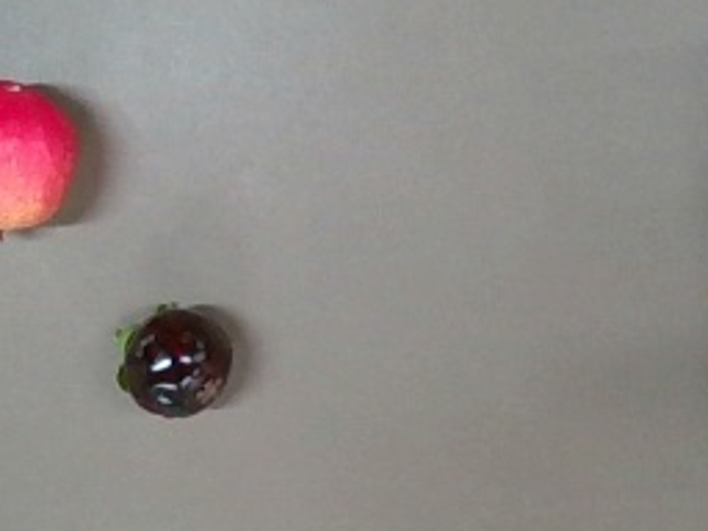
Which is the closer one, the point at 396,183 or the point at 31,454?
the point at 396,183

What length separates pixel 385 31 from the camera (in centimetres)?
58.8

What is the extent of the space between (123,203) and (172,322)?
0.256 feet

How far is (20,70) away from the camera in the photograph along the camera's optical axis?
2.008ft

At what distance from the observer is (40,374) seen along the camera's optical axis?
0.641 m

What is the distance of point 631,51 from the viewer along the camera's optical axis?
57.8cm

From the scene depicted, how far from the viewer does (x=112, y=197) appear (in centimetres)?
61.9

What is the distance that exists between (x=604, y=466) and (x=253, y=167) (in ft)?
0.868

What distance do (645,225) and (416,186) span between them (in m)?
0.129

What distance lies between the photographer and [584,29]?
0.578 meters

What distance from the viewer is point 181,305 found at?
625 millimetres

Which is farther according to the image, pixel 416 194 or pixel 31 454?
pixel 31 454

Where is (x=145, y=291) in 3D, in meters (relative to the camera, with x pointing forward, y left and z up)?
(0.626, 0.121, -0.016)

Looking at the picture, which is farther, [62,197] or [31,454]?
[31,454]

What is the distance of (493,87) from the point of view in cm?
58.7

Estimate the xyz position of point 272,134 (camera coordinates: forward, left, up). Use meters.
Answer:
(0.604, 0.045, 0.073)

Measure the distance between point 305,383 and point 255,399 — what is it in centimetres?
3.2

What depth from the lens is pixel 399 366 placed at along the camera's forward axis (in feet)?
2.025

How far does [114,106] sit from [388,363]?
0.212m

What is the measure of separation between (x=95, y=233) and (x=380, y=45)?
0.195m

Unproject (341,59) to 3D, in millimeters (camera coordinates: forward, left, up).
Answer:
(593, 7, 112)
